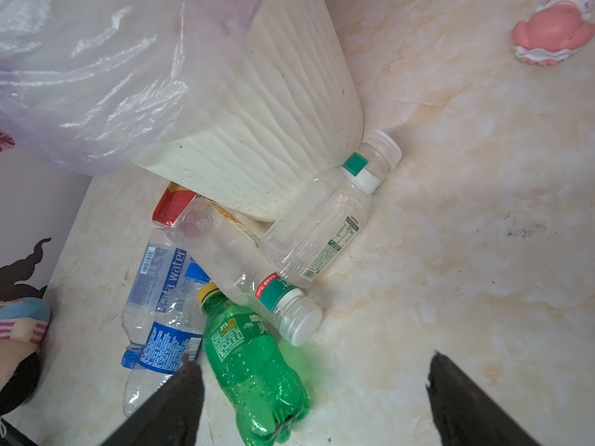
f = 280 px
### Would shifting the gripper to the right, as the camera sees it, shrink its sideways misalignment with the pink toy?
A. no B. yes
B

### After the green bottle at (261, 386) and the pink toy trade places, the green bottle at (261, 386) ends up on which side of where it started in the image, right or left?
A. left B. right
B

